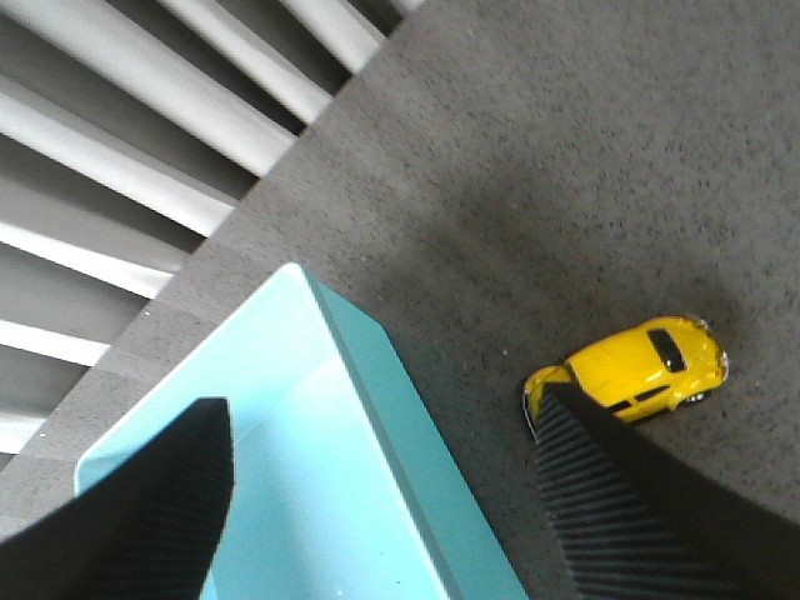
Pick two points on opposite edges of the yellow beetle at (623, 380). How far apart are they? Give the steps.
True span ≈ 4.6 cm
Edge pixels: (609, 337), (637, 419)
Span in the image = sqrt((637 - 609)^2 + (419 - 337)^2) = 87 px
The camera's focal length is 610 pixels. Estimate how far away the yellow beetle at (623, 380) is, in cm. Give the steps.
Depth = focal length * true span / span in the image = 610 * 4.6 / 87 = 32.3 cm
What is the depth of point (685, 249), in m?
0.378
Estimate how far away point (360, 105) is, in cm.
61.9
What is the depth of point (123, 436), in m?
0.472
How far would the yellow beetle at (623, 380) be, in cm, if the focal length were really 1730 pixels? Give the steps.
Depth = focal length * true span / span in the image = 1730 * 4.6 / 87 = 91.5 cm
